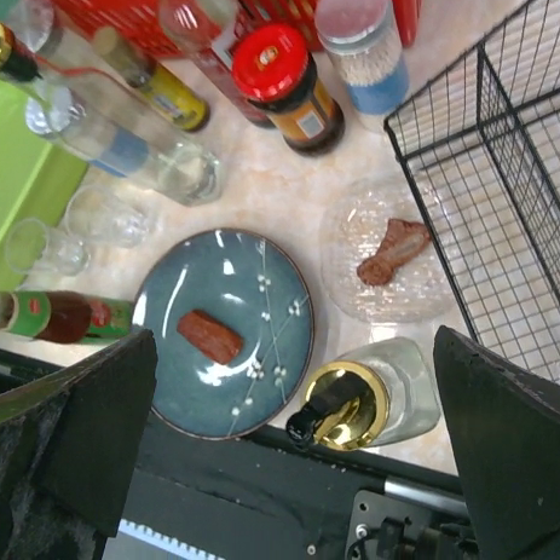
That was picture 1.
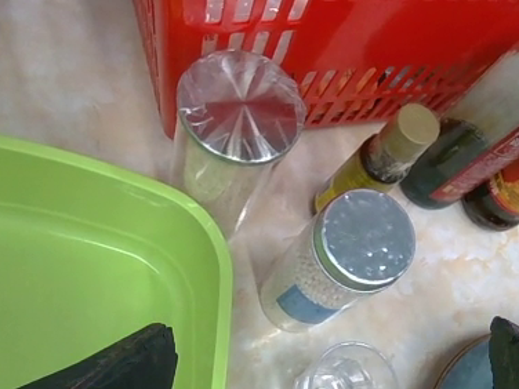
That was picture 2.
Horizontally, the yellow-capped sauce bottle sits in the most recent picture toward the right.
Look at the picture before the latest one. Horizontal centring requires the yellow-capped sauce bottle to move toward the right.
